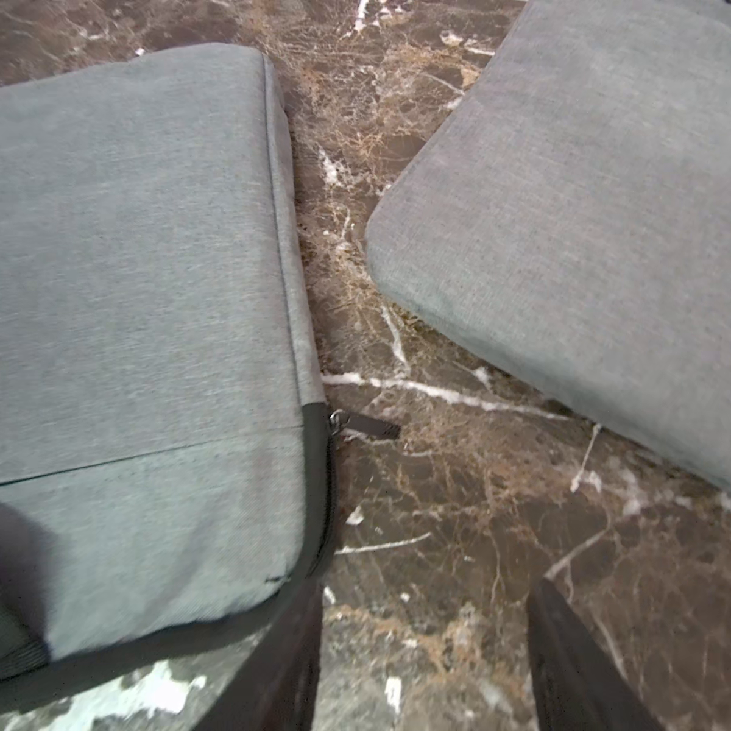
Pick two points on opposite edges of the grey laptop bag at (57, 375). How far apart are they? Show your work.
True size ~ 30.1 cm
Edge pixels: (16, 86), (101, 681)
Size in pixels = sqrt((101 - 16)**2 + (681 - 86)**2) = 601 px
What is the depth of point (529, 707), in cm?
17.0
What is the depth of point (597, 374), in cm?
17.6
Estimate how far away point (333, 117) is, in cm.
27.1
